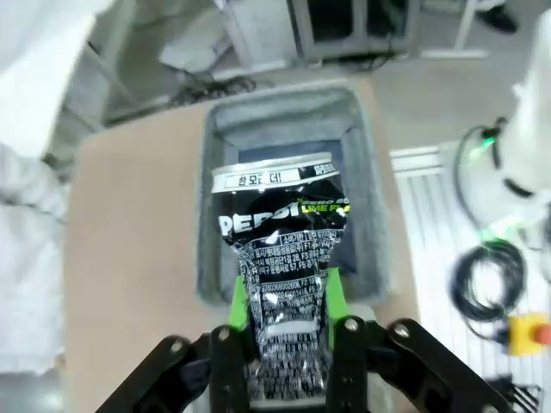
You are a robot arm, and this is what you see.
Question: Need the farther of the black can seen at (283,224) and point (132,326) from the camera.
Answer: point (132,326)

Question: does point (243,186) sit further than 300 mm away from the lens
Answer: nope

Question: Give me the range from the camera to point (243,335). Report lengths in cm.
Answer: 12 cm

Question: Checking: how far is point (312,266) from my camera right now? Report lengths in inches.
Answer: 5 in

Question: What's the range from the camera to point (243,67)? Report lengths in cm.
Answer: 161 cm

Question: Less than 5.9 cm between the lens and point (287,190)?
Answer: nope

